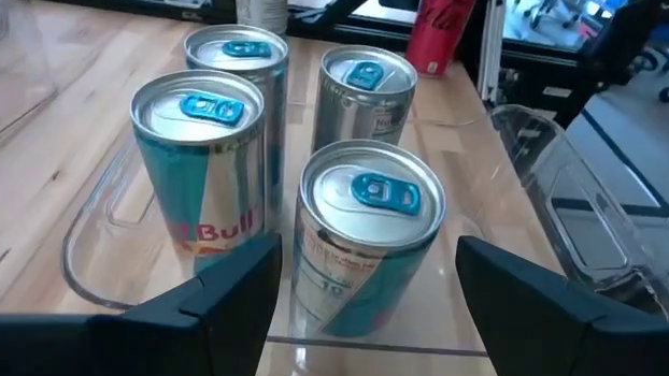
[request] Need depth of the point at (335,78) from the camera.
[reply] 17.2 centimeters
[request] Is the gap between the camera and the point at (97,170) smaller than 70 centimeters?
[reply] yep
[request] From the camera, how far is the point at (366,355)?
[reply] 21.7 centimeters
[request] Estimate the distance from the camera to the point at (66,276).
[reply] 22.6 centimeters
[request] Please compare the point at (498,356) and the point at (645,334) and say which is nearer to the camera.
[reply] the point at (645,334)
[request] For this image, determine the depth of the point at (413,236).
[reply] 11.3 centimeters
